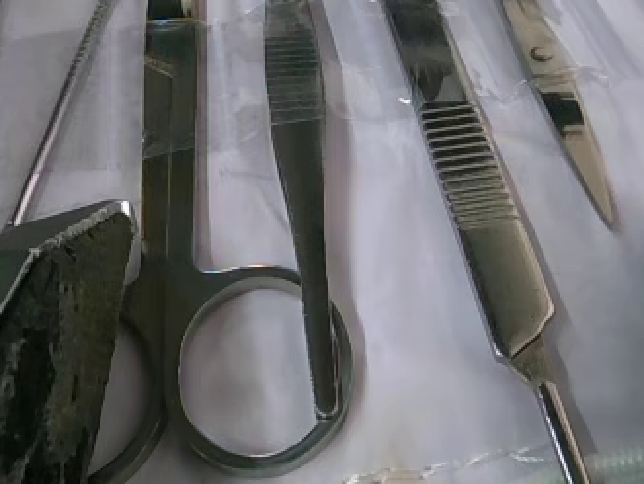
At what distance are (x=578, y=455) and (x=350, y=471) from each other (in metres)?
0.025

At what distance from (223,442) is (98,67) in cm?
6.8

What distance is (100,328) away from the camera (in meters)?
0.091

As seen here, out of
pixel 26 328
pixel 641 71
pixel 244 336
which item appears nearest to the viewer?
pixel 26 328

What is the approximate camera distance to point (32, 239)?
84mm

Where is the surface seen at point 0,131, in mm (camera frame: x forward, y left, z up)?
(117, 49, 17)

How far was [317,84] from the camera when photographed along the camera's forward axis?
0.122 meters

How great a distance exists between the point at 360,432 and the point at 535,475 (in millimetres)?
20

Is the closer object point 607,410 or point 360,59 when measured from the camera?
point 607,410

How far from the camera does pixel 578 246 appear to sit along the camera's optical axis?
0.333ft

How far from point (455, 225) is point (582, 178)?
0.021 metres

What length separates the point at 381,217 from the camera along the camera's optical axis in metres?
0.105

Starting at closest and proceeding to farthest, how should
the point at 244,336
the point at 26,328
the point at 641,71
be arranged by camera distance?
the point at 26,328, the point at 244,336, the point at 641,71

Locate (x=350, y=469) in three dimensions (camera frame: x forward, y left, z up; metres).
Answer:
(0.087, -0.003, -0.025)

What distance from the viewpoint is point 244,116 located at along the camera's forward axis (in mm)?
118

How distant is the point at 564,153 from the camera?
0.367ft

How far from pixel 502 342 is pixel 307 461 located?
0.089 feet

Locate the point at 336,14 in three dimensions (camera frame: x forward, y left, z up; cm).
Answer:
(13.4, -0.3, 4.0)

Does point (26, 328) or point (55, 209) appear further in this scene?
point (55, 209)

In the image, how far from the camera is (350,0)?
13.6 cm

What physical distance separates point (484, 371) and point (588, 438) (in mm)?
13

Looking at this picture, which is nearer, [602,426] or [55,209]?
[602,426]

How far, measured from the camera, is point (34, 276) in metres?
0.075
